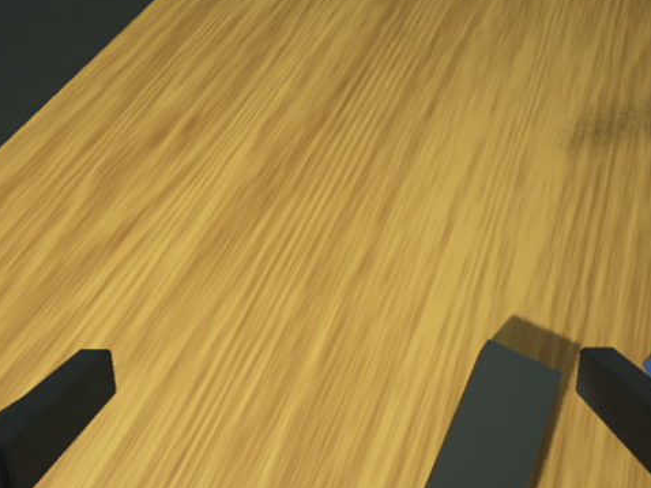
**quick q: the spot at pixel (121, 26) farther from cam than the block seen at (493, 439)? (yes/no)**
Yes.

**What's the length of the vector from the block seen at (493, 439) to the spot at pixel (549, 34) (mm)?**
395

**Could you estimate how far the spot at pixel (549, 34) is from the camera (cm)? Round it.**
47

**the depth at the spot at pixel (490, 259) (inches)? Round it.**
13

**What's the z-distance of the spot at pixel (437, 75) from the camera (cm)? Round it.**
44

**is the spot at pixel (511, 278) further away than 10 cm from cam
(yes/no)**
Yes.

